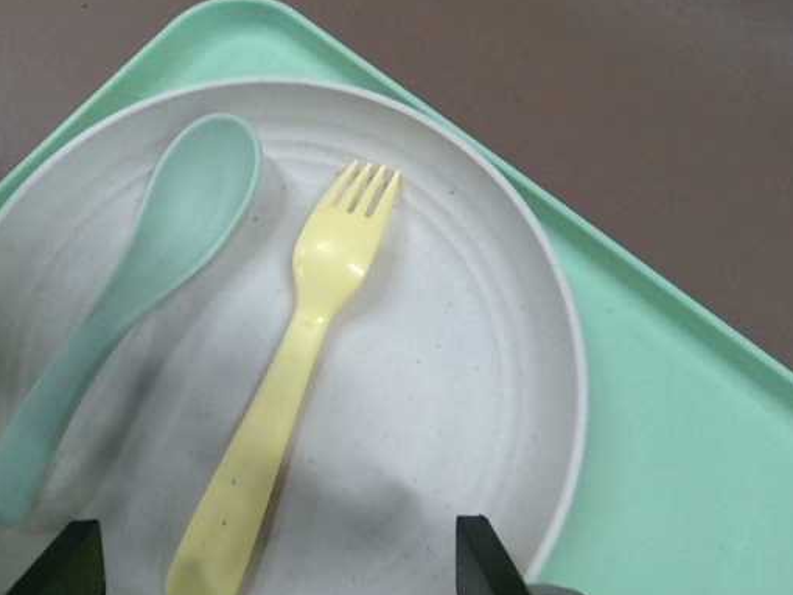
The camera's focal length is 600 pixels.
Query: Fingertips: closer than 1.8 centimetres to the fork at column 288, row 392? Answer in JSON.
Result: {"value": false}
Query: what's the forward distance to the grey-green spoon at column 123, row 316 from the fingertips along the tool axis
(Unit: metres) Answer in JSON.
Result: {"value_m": 0.03}
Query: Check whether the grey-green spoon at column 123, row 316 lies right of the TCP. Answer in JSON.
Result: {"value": false}
